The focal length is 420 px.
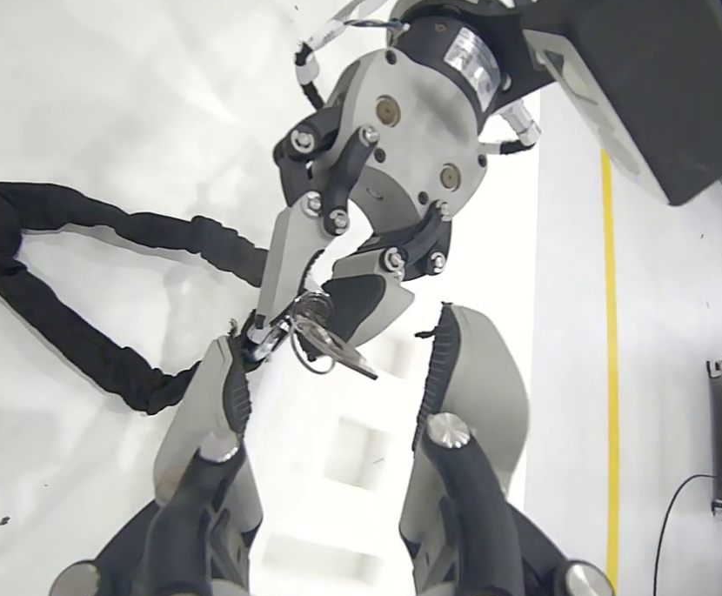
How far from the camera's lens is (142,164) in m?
0.318

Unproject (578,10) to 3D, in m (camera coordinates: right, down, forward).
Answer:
(0.050, -0.067, 0.102)

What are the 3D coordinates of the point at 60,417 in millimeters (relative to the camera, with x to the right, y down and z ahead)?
(-198, 77, 256)

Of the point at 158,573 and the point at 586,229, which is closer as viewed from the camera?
the point at 158,573

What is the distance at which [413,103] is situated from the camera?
0.603ft

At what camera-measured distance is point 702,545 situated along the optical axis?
2.114 metres

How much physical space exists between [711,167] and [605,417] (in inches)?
76.86

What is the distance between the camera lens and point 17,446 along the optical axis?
0.790 feet

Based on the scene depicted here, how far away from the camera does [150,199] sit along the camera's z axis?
31.6 cm

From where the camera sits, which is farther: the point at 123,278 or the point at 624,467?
the point at 624,467

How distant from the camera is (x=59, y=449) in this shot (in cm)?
25.2

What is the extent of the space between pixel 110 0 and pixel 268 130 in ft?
0.490

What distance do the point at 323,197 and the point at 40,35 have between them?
29.0 cm

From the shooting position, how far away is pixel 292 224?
0.541 feet

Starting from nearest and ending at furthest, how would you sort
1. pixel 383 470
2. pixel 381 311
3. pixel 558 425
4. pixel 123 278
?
pixel 381 311 → pixel 123 278 → pixel 383 470 → pixel 558 425

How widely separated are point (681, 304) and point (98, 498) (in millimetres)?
3005

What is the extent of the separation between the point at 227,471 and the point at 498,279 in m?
0.467

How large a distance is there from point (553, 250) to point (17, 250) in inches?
71.24

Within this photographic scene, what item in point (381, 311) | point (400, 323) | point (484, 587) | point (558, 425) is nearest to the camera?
point (484, 587)

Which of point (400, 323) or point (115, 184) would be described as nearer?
point (115, 184)

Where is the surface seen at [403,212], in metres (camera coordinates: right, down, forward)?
(0.016, -0.036, 0.188)

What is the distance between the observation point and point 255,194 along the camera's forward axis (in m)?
0.362

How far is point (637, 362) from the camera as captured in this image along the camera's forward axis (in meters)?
1.998
